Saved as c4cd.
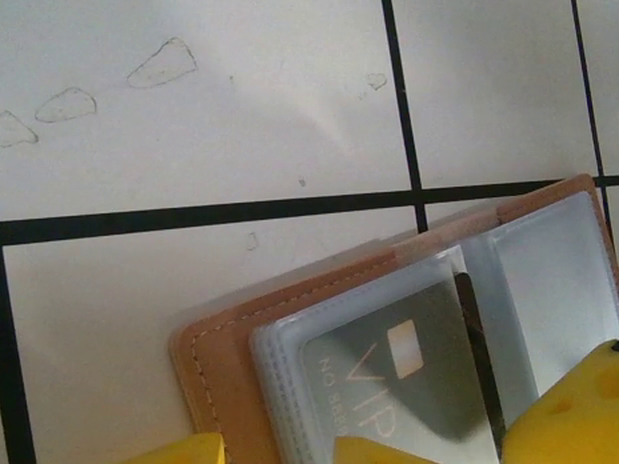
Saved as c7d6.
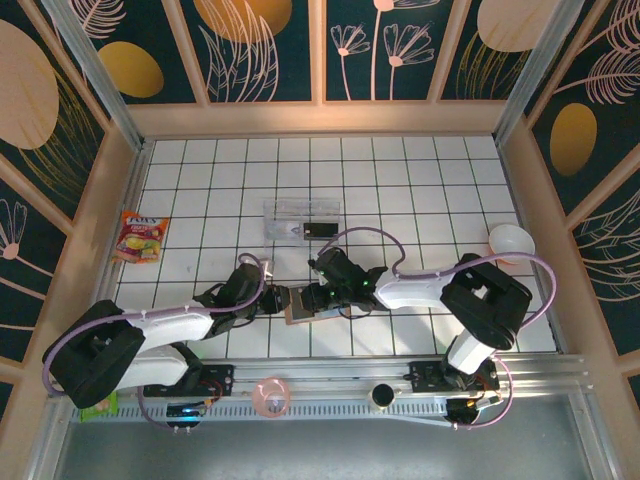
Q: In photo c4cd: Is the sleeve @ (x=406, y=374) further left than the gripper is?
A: No.
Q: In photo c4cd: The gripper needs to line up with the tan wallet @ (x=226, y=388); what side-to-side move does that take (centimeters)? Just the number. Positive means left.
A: 1.0
